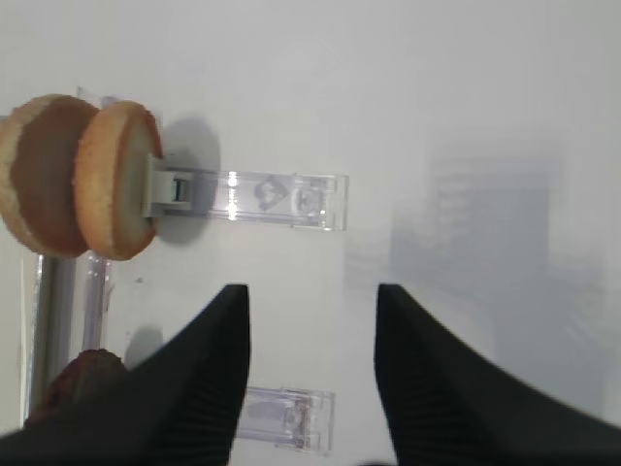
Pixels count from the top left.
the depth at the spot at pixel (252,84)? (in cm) Depth: 32.7 cm.
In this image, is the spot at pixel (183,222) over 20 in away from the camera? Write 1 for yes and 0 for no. 0
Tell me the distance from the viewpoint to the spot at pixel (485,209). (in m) I'd say 0.312 m.
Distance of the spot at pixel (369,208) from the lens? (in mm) It's roughly 319 mm from the lens.
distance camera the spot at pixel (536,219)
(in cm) Roughly 30.9 cm from the viewpoint.
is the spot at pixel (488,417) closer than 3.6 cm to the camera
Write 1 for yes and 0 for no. 0
